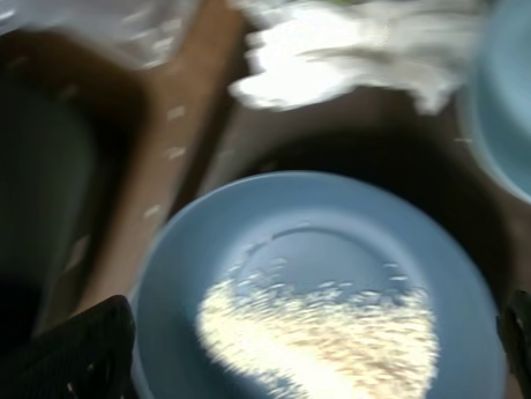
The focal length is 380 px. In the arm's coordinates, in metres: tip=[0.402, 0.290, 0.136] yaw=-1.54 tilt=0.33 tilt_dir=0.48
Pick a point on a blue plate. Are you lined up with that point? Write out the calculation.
Blue plate: at (319, 220)
Going straight down, the gripper lands at: (346, 217)
Error right in the image ≈ -0.018 m
Error up in the image ≈ -0.003 m
Image right, in the arm's axes = (cos(yaw), sin(yaw)) = (cos(-1.54), sin(-1.54)) = (0.031, -1.000)
Image up, in the arm's axes = (-sin(yaw), cos(yaw)) = (1.000, 0.031)
Move = error right × image right + error up × image up = -0.018 × (0.031, -1.000) + (-0.003) × (1.000, 0.031) = (-0.004, 0.018) m
New position = tip + move = (0.402, 0.290) + (-0.004, 0.018) = (0.398, 0.308) m
Length of the move = √((-0.004)² + 0.018²) = 0.018 m
Lined up (within 0.02 m)? 0.018 < 0.02, so yes
